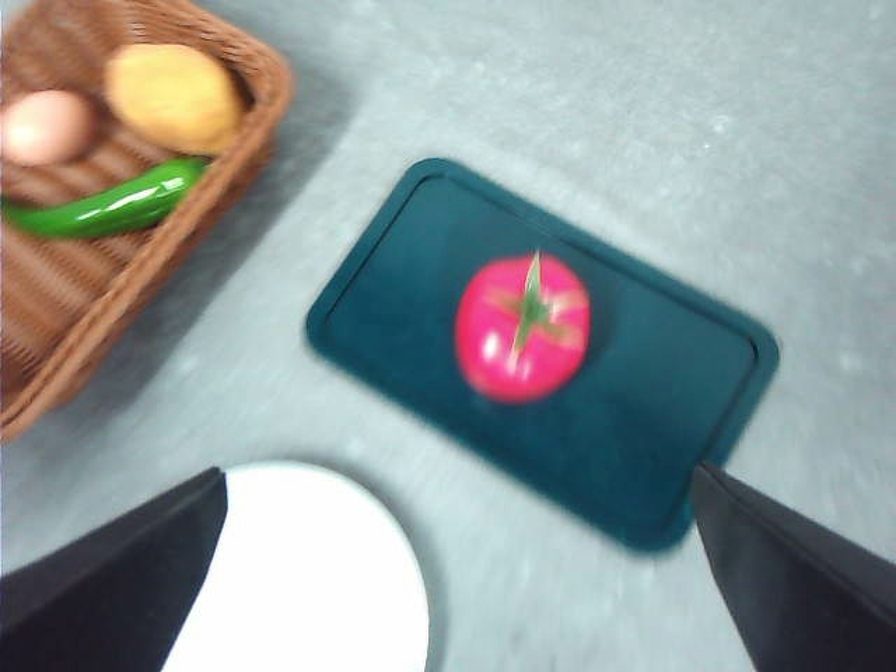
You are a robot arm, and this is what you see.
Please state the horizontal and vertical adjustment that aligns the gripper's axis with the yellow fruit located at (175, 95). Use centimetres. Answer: Shift 16.8 cm to the left and 6.8 cm up.
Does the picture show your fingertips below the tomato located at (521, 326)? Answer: Yes.
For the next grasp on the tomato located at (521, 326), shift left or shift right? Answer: I'd say right.
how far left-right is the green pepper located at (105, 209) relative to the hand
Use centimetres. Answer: Estimate: 21.7 cm to the left.
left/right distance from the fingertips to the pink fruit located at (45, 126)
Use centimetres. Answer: My estimate is 26.1 cm to the left.
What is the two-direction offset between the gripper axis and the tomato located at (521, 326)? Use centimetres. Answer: The alignment correction needed for the tomato located at (521, 326) in the gripper's own frame is 3.2 cm to the right and 4.4 cm down.
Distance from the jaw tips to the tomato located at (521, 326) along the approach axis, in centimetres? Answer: About 20.6 cm along the axis.
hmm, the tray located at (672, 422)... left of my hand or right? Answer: Easy: right.
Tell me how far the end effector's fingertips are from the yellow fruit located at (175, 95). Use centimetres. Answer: It measures 34.9 cm.
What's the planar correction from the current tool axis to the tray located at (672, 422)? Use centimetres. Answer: To line the gripper up with the tray located at (672, 422) in its own frame, it should move 12.7 cm to the right and 11.4 cm down.
